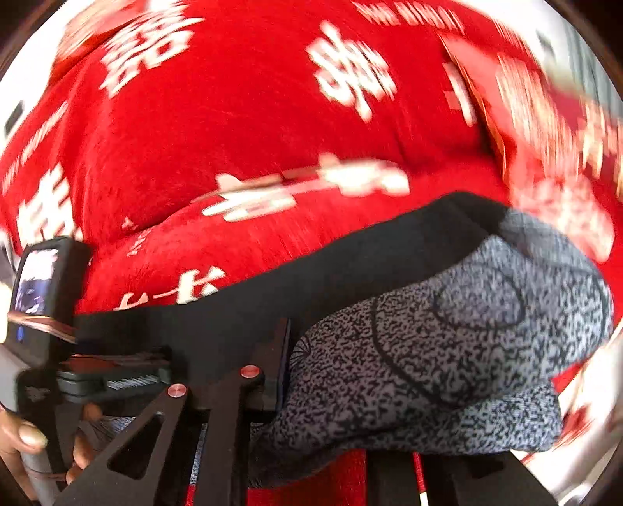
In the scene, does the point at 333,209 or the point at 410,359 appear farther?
the point at 333,209

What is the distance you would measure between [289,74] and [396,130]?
0.769 feet

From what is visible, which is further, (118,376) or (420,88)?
(420,88)

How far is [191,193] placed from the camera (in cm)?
42.8

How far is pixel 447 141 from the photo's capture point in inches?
16.39

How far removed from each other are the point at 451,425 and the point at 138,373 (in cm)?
16.3

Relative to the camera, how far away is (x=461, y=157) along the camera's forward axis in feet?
1.43

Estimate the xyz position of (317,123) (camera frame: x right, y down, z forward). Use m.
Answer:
(0.021, -0.258, 0.384)

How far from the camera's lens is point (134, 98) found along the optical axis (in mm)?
288

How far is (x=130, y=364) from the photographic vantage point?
10.9 cm

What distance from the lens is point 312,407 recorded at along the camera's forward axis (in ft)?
0.22

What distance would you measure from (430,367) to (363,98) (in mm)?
468

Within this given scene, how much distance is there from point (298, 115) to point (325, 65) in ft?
0.39

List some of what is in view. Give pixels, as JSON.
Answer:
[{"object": "grey speckled fabric", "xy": [448, 350]}, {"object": "red patterned cushion", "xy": [545, 117]}]

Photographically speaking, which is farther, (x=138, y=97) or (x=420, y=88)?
(x=420, y=88)

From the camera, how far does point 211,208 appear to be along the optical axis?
1.410 ft

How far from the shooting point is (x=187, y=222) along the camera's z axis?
0.42 m

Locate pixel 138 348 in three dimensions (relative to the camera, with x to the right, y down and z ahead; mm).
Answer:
(-167, 83, 185)
